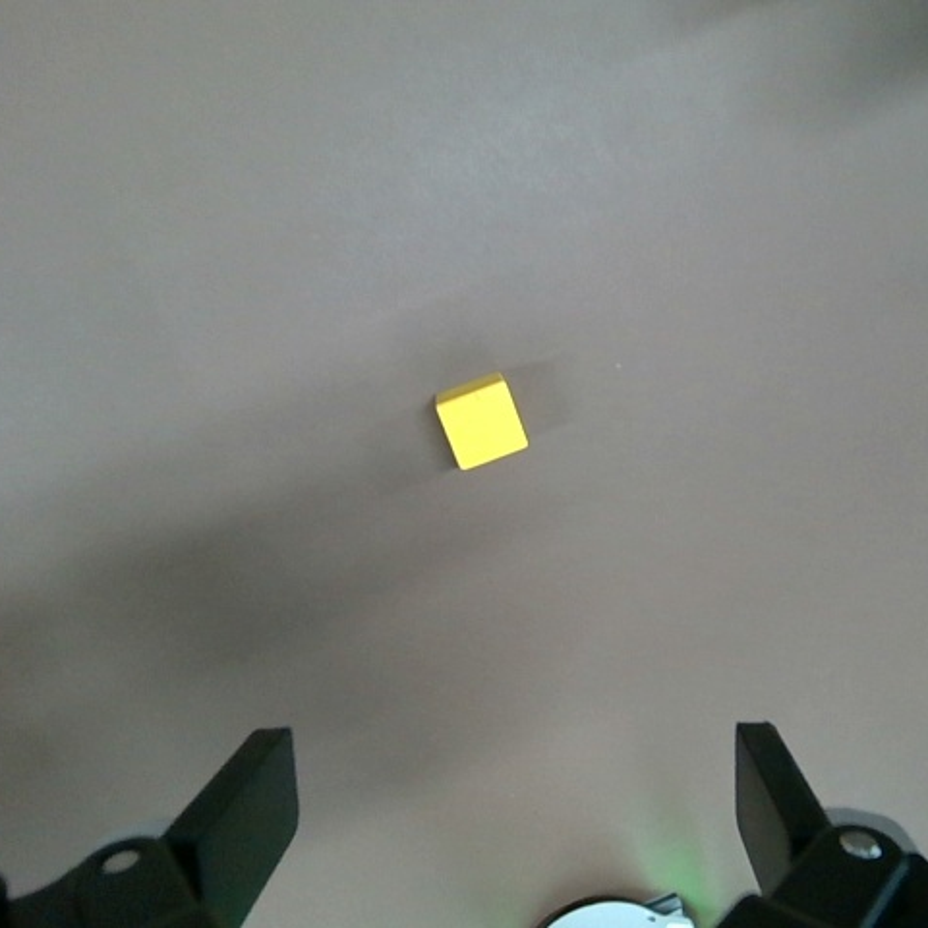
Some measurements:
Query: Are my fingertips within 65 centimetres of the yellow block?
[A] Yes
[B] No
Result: A
